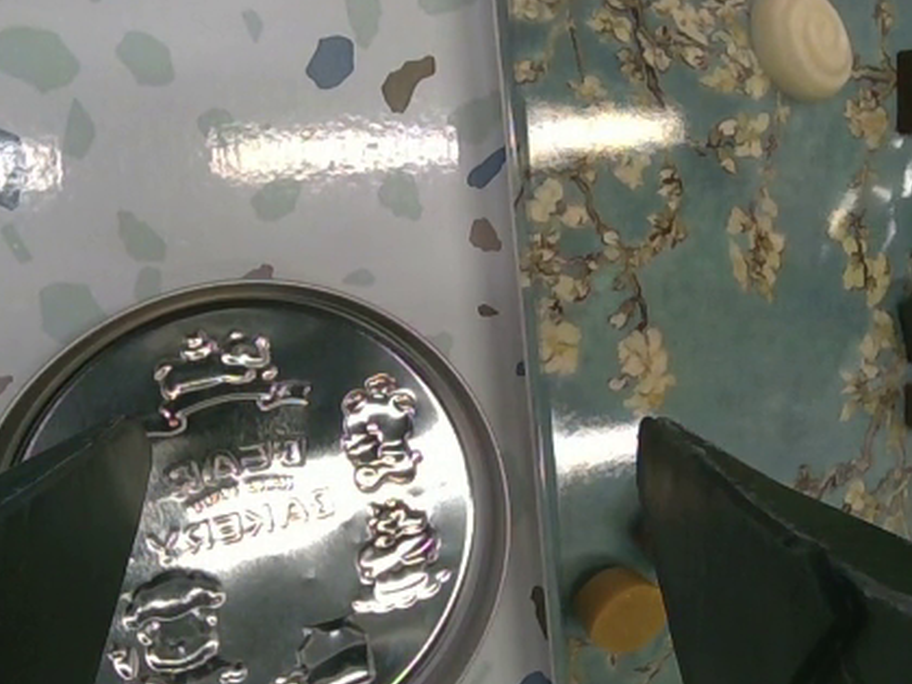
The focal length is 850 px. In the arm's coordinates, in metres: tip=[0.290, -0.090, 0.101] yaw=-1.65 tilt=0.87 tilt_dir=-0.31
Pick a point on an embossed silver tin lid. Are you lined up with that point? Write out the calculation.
Embossed silver tin lid: pixel (318, 563)
Going straight down, the gripper lands at: (316, 382)
Gap right in the image ≈ 0.001 m
Gap up in the image ≈ -0.051 m
Image right, in the arm's axes = (cos(yaw), sin(yaw)) = (cos(-1.65), sin(-1.65)) = (-0.079, -0.997)
Image up, in the arm's axes = (-sin(yaw), cos(yaw)) = (0.997, -0.079)
Move = gap right * image right + gap up * image up = 0.001 * (-0.079, -0.997) + (-0.051) * (0.997, -0.079) = (-0.051, 0.003) m
Goal = tip + move = (0.290, -0.090) + (-0.051, 0.003) = (0.239, -0.087) m
Length of the move = sqrt((-0.051)^2 + 0.003^2) = 0.051 m
Lined up (within 0.02 m)? 0.051 >= 0.02, so no
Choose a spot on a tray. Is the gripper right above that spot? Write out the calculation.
Tray: pixel (728, 244)
Going straight down, the gripper lands at: (316, 382)
Gap right in the image ≈ 0.127 m
Gap up in the image ≈ 0.040 m
Image right, in the arm's axes = (cos(yaw), sin(yaw)) = (cos(-1.65), sin(-1.65)) = (-0.079, -0.997)
Image up, in the arm's axes = (-sin(yaw), cos(yaw)) = (0.997, -0.079)
Move = gap right * image right + gap up * image up = 0.127 * (-0.079, -0.997) + 0.040 * (0.997, -0.079) = (0.030, -0.130) m
Goal = tip + move = (0.290, -0.090) + (0.030, -0.130) = (0.320, -0.220) m
Length of the move = sqrt(0.030^2 + (-0.130)^2) = 0.133 m
Lined up (within 0.02 m)? 0.133 >= 0.02, so no
